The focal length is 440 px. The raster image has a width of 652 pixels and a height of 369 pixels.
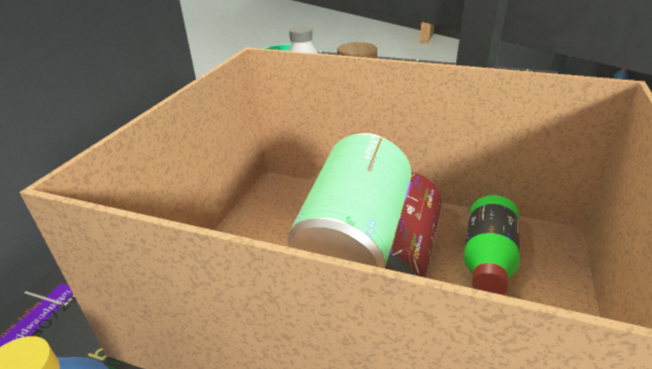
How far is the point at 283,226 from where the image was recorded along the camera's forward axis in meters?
0.499

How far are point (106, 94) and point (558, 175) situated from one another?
0.860 metres

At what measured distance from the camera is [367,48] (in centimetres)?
72.0

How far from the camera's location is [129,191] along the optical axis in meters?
0.359

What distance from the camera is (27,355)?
0.210 metres

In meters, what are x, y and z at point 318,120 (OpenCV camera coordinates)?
(-0.009, -0.076, 0.522)

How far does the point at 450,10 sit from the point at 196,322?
24.68 inches

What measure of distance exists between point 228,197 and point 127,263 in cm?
23.9

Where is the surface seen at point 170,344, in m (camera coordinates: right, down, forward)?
(-0.114, 0.117, 0.320)

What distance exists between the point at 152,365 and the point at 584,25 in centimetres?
62.6

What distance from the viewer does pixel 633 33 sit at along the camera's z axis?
0.526 meters

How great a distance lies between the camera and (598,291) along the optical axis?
39.7cm

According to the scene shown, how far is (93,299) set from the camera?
0.321 m

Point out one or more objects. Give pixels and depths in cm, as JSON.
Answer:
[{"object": "can", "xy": [354, 202], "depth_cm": 30.5}]

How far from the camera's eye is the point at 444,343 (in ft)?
0.719
